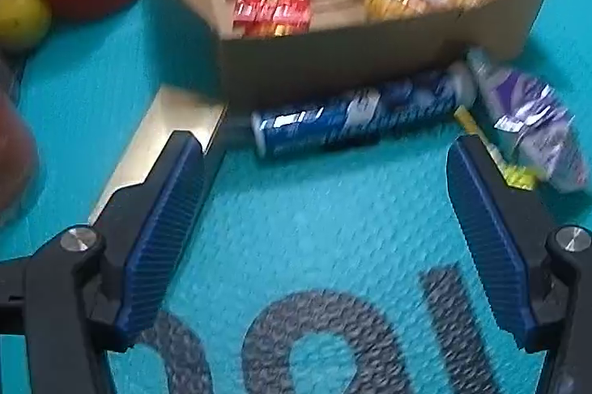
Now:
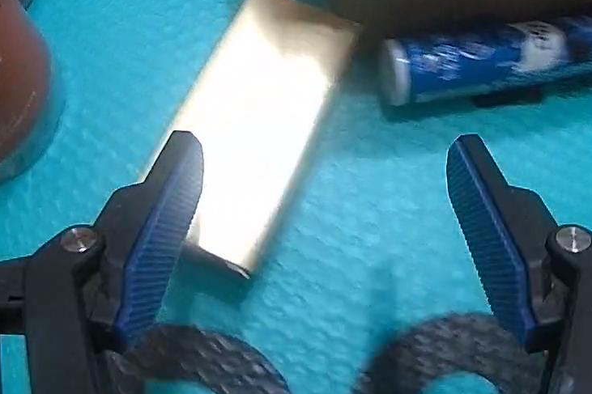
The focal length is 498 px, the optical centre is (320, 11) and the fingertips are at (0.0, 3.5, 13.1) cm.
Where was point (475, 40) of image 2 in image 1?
[313, 107]
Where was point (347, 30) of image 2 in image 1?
[220, 110]
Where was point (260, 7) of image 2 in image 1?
[164, 99]
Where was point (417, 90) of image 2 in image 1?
[272, 145]
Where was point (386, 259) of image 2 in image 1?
[260, 257]
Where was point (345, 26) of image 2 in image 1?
[219, 107]
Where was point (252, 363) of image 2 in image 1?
[174, 325]
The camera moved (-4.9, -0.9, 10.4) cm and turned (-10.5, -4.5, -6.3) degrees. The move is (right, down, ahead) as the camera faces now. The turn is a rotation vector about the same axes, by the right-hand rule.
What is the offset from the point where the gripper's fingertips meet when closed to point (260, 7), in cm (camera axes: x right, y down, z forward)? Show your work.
Match in image 1: (164, 99)
Lens distortion: too large to triangulate
Depth ~ 18.6 cm
Right of the camera = (x - centre x) * depth / focal length = (260 - 320) * 18.6 / 498 = -2.2 cm
Down from the camera = (y - centre y) * depth / focal length = (7 - 11) * 18.6 / 498 = -0.1 cm
From the fingertips = (right, down, depth) - fingertips = (-2.2, -0.1, 18.6) - (0.0, 3.5, 13.1) = (-2.2, -3.6, 5.5) cm
Between the fingers? no
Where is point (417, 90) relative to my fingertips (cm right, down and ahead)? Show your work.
Match in image 1: (272, 145)
Lens distortion: small
Corrected for the turn = (272, 145) rotated by (10.5, 4.5, 6.3) degrees = (303, 47)
Parallax in x = 303 - 417 = -114 px
Pixels from centre = 303 - 320 = -17 px
Depth = (focal length * move right - pixels from centre * move ahead) / parallax = (498 * (-4.9) - (-17) * 10.4) / (-114) = (-2440.2 - (-176.8)) / (-114) = -2263.4 / (-114) = 19.9 cm
Right of the camera ~ 4.0 cm
Down from the camera ~ 3.2 cm
From the fingertips = (right, down, depth) - fingertips = (4.0, 3.2, 19.9) - (0.0, 3.5, 13.1) = (4.0, -0.3, 6.8) cm
Between the fingers? no
